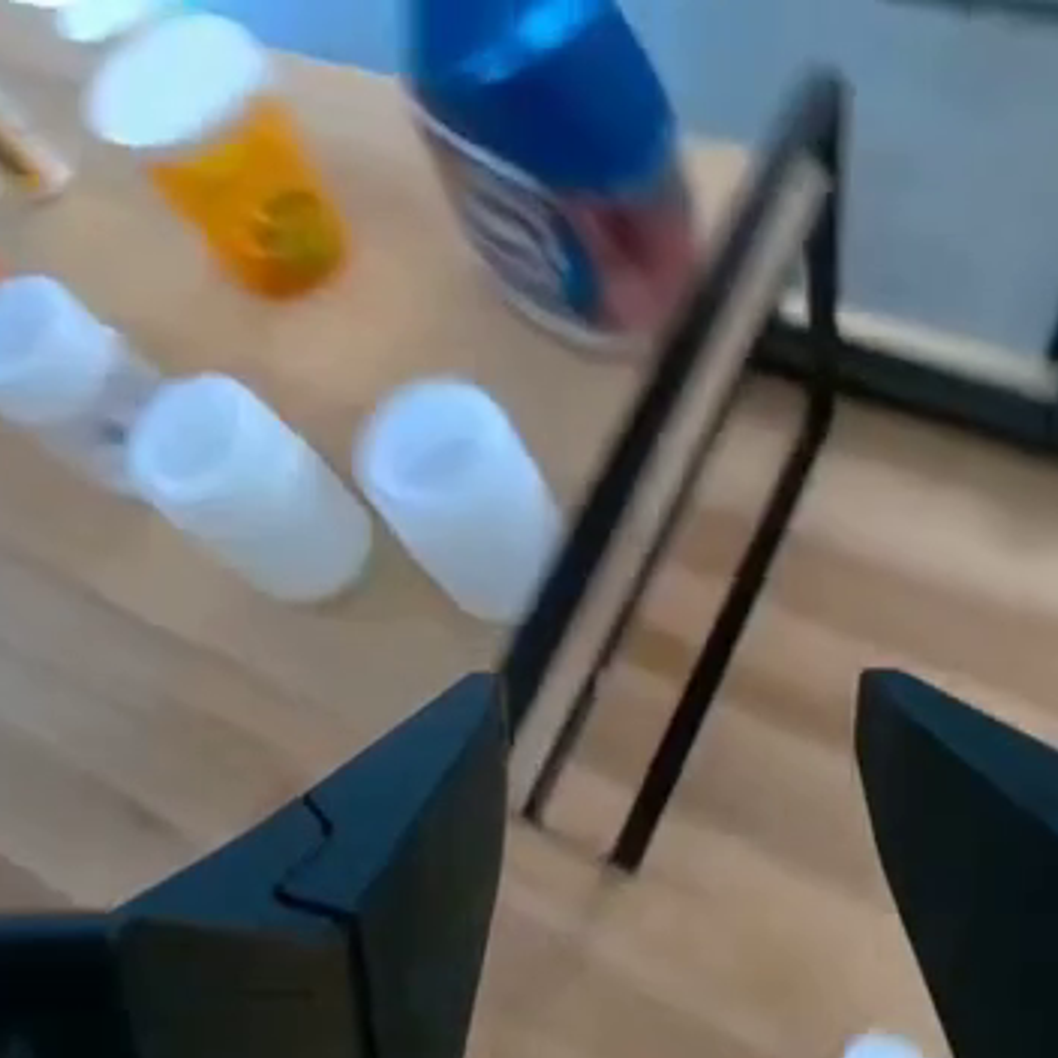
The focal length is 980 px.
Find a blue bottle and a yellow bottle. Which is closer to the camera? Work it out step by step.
Blue bottle: at (548, 130), depth ~ 19.5 cm
Yellow bottle: at (181, 103), depth ~ 24.3 cm
Depths: 19.5 < 24.3
Answer: blue bottle
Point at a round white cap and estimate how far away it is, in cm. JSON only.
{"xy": [28, 347], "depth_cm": 22.7}
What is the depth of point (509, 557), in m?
0.222
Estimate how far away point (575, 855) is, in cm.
36.2
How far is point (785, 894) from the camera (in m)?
0.346
